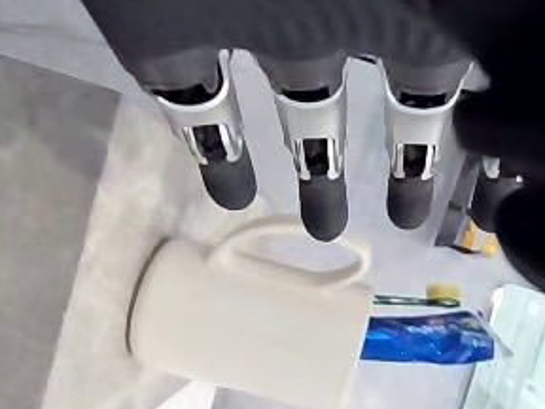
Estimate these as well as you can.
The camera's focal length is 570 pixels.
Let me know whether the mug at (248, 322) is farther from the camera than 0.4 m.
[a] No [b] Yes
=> a
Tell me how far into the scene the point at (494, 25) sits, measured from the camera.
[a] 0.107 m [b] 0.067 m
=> b
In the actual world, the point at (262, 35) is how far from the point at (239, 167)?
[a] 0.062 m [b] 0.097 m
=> b
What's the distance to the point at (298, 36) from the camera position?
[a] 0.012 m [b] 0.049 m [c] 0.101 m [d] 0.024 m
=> c
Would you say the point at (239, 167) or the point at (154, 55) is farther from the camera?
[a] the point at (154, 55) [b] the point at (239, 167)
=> b
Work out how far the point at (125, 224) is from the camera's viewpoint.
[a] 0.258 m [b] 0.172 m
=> a
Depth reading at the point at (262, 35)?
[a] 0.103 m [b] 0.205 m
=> a
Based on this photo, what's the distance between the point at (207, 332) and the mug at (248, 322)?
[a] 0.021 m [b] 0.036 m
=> a
